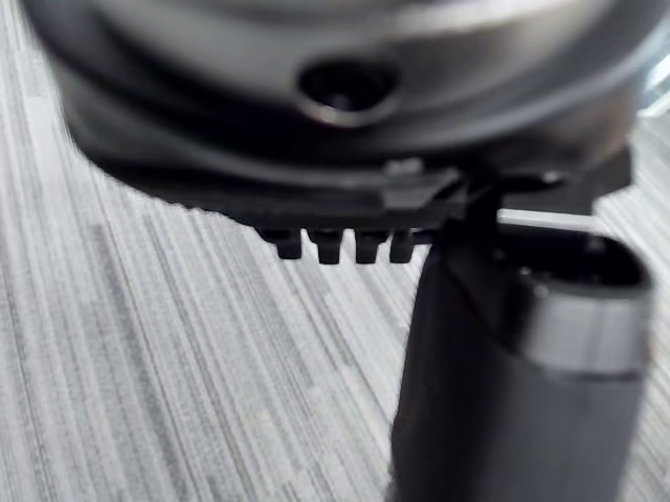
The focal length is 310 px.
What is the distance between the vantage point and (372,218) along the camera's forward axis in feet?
0.200

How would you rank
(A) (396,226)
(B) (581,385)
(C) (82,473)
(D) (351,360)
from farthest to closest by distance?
(D) (351,360)
(C) (82,473)
(A) (396,226)
(B) (581,385)

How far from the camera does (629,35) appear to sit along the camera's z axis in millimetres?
36

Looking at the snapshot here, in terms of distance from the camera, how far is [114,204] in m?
0.508

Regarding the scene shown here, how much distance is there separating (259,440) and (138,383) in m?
0.180

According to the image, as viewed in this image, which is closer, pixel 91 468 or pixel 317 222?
pixel 317 222

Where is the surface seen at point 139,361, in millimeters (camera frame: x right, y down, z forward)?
(-288, 122, 431)

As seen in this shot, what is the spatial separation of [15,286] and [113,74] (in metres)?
0.562

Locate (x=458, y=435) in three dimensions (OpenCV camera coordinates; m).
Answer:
(0.017, 0.025, 0.048)

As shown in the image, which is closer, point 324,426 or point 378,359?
point 324,426

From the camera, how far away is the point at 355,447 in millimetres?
484

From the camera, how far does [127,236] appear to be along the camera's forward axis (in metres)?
0.494

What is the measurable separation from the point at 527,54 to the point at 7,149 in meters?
0.740

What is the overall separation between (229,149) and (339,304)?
54.1 centimetres

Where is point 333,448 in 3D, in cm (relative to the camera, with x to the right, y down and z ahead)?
(-2.3, 26.4, 47.1)

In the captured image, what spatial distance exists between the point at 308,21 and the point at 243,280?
0.525 metres

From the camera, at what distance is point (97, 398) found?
39.7 cm

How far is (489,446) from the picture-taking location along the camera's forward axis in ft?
0.144

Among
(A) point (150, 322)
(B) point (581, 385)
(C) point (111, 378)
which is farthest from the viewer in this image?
(A) point (150, 322)

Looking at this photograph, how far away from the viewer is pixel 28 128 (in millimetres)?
508

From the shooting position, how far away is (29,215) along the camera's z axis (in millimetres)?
456

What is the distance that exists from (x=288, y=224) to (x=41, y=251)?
0.567 m

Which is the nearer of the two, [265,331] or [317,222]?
[317,222]
